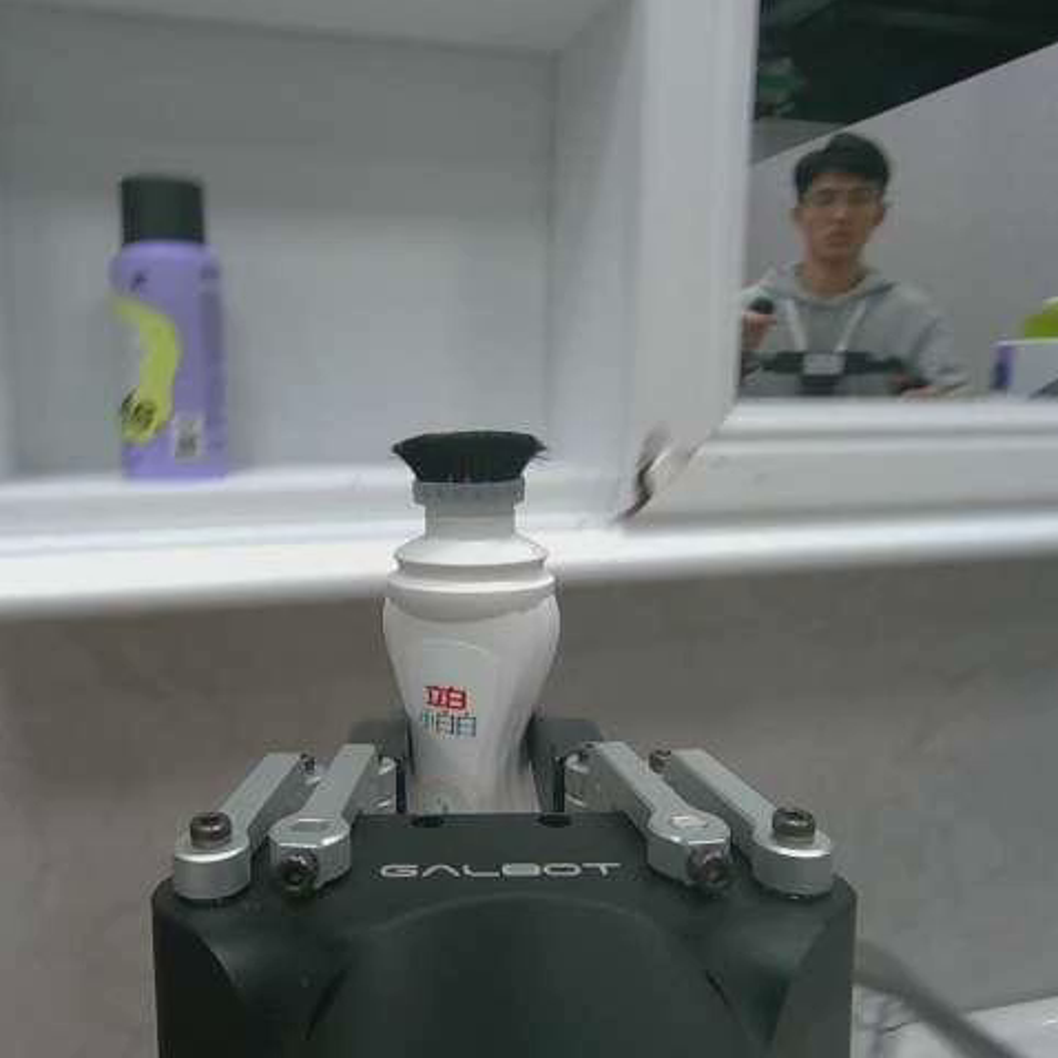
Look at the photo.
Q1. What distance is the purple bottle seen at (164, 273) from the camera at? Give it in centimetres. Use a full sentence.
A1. The purple bottle seen at (164, 273) sits 34.4 centimetres from the camera.

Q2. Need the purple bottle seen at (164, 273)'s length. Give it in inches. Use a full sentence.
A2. The physical length of the purple bottle seen at (164, 273) comes to roughly 4.7 inches.

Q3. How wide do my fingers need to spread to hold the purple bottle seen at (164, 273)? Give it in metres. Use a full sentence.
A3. The width across the purple bottle seen at (164, 273) works out to 0.036 metres.

